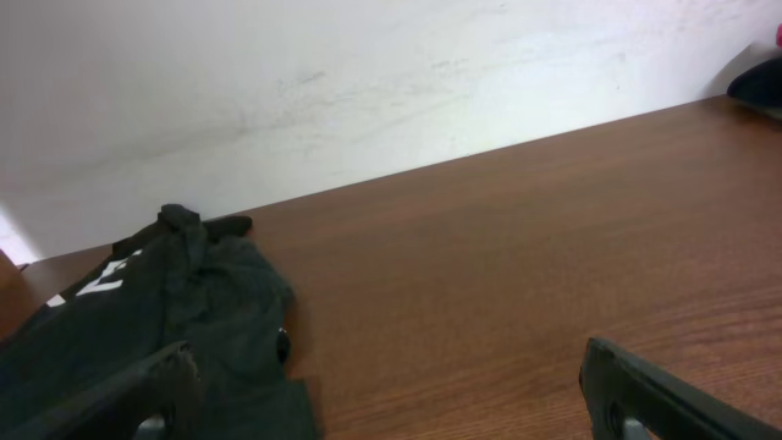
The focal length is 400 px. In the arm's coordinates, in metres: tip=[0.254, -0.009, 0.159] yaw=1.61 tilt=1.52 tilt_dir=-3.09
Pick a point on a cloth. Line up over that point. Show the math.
Cloth: pixel (186, 285)
Spot straight below the gripper: below the image
Error right in the image ≈ -0.258 m
Error up in the image ≈ 0.272 m
Image right, in the arm's axes = (cos(yaw), sin(yaw)) = (cos(1.61), sin(1.61)) = (-0.039, 0.999)
Image up, in the arm's axes = (-sin(yaw), cos(yaw)) = (-0.999, -0.039)
Move = error right × image right + error up × image up = -0.258 × (-0.039, 0.999) + 0.272 × (-0.999, -0.039) = (-0.262, -0.268) m
New position = tip + move = (0.254, -0.009) + (-0.262, -0.268) = (-0.008, -0.277) m
Distance to move = √((-0.262)² + (-0.268)²) = 0.375 m
Already lined up (within 0.02 m)? 0.375 ≥ 0.02, so no
